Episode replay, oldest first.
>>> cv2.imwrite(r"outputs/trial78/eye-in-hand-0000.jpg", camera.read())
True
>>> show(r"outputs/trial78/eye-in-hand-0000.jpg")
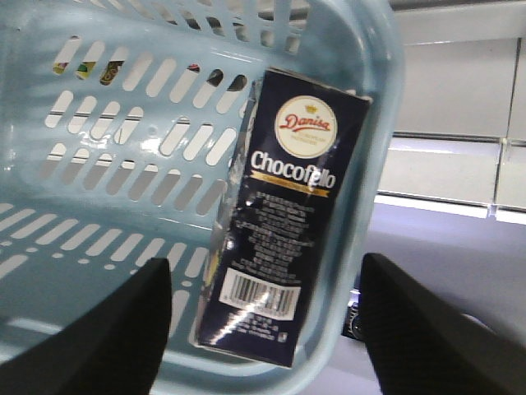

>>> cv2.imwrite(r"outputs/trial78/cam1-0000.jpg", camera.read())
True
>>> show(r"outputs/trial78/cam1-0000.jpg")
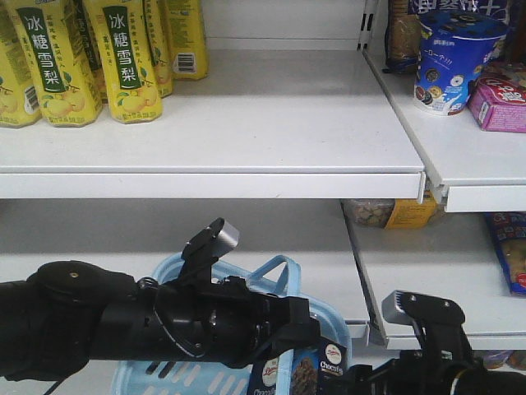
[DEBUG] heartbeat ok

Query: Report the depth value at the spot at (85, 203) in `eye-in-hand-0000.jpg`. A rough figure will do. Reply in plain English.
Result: The range from the camera to the spot at (85, 203) in `eye-in-hand-0000.jpg` is 13 inches.
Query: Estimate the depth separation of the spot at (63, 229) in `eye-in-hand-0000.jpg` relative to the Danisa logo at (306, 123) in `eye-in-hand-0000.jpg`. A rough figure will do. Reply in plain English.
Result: Relative to the Danisa logo at (306, 123) in `eye-in-hand-0000.jpg`, the spot at (63, 229) in `eye-in-hand-0000.jpg` is further back by 6 inches.
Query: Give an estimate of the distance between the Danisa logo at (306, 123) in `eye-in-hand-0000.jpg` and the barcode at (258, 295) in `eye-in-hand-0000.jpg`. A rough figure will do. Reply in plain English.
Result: The 3D distance between the Danisa logo at (306, 123) in `eye-in-hand-0000.jpg` and the barcode at (258, 295) in `eye-in-hand-0000.jpg` comes to 3 inches.
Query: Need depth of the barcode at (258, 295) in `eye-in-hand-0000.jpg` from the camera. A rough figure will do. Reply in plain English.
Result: The camera sees the barcode at (258, 295) in `eye-in-hand-0000.jpg` at a depth of 6 inches.
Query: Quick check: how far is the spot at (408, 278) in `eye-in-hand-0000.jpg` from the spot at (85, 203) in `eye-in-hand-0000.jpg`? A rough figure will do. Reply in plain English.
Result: The real-world distance between the spot at (408, 278) in `eye-in-hand-0000.jpg` and the spot at (85, 203) in `eye-in-hand-0000.jpg` is approximately 11 inches.
